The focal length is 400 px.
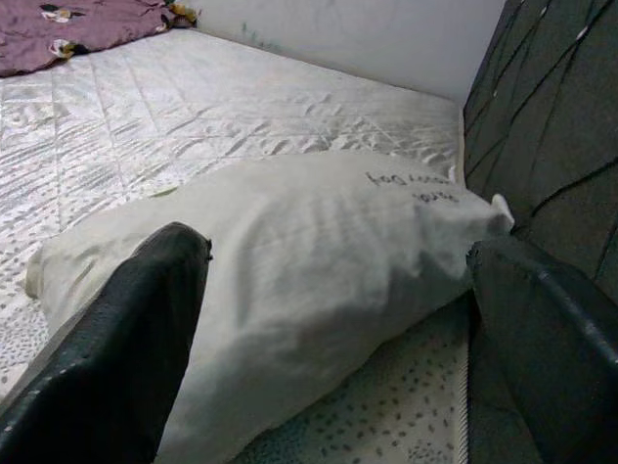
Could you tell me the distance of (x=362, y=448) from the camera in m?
0.416

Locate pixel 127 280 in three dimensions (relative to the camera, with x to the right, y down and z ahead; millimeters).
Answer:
(-32, 8, 70)

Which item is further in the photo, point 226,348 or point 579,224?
point 579,224

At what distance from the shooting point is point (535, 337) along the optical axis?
0.245 feet

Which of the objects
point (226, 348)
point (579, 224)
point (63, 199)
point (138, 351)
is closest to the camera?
point (138, 351)

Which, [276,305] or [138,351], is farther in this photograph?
[276,305]

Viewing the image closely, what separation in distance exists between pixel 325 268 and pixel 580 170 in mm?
269

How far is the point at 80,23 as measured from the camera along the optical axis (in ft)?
4.257

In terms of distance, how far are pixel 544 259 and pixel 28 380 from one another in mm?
88

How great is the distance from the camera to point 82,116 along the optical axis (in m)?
0.874

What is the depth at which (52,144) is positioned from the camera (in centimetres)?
77.2

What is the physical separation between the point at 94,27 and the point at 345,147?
960 mm

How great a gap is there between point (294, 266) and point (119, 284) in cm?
31.3

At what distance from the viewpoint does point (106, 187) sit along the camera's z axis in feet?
2.283

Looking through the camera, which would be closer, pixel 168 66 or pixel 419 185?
pixel 419 185

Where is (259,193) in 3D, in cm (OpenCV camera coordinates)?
(-5.5, -4.2, 44.4)

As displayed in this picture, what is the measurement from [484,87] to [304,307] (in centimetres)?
96.4

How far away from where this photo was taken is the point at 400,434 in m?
0.434

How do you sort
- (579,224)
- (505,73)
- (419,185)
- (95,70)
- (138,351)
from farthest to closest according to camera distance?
(95,70), (505,73), (419,185), (579,224), (138,351)

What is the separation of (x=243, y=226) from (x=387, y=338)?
0.203m

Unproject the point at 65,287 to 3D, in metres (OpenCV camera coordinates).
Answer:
(-0.226, 0.051, 0.372)

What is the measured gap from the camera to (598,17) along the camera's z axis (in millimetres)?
476

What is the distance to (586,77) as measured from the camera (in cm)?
45.4
